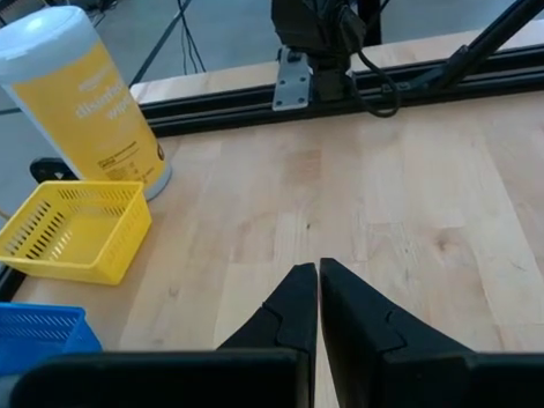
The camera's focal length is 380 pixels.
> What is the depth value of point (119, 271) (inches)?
15.6in
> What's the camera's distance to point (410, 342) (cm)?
6.0cm
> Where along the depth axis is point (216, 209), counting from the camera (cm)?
44.0cm
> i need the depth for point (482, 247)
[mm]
326mm
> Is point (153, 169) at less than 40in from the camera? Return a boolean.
true
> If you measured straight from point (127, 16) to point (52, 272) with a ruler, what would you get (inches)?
159.4in
